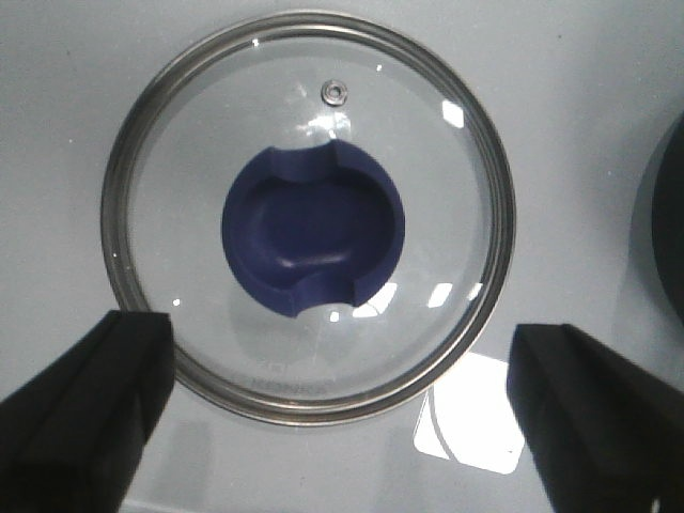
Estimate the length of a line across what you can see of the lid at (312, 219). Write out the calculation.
True size ~ 17.7 cm
Edges: (179, 55), (438, 375)
Size in the image = sqrt((438 - 179)**2 + (375 - 55)**2) = 412 px
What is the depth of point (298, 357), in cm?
23.4
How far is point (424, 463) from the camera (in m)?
0.24
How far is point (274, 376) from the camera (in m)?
0.23
